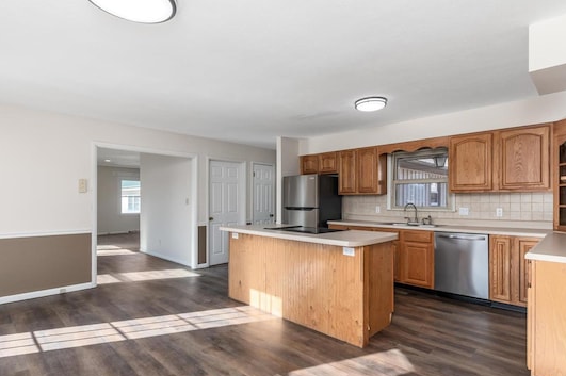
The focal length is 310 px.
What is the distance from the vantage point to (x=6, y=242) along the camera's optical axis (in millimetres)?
3789

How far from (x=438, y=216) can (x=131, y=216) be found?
9742mm

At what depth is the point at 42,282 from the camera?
4.00 metres

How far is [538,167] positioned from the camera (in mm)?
3435

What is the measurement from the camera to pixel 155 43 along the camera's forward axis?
2.33 metres

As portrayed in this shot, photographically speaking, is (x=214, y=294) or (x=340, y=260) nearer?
(x=340, y=260)

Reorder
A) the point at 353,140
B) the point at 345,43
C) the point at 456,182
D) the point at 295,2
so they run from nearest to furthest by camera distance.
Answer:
1. the point at 295,2
2. the point at 345,43
3. the point at 456,182
4. the point at 353,140

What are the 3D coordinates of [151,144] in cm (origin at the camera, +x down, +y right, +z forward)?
(-68, -207, 504)

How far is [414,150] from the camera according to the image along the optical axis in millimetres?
4539

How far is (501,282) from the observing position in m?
3.41

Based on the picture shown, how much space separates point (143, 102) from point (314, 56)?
2.23 metres

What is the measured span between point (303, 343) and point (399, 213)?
291 centimetres

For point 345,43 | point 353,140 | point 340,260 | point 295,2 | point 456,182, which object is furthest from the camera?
point 353,140

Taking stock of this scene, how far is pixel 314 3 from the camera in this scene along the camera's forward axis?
1.85 m

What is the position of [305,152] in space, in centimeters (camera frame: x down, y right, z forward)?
(-65, 43, 597)

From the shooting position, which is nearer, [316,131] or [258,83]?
[258,83]

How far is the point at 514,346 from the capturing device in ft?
8.25

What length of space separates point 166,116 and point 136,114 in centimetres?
37

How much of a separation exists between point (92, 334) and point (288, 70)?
2966 mm

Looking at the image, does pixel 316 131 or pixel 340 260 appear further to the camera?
pixel 316 131

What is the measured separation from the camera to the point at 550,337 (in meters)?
1.87

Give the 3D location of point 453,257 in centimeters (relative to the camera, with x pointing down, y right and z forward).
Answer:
(85, 208, 376)

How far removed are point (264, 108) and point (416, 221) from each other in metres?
2.72
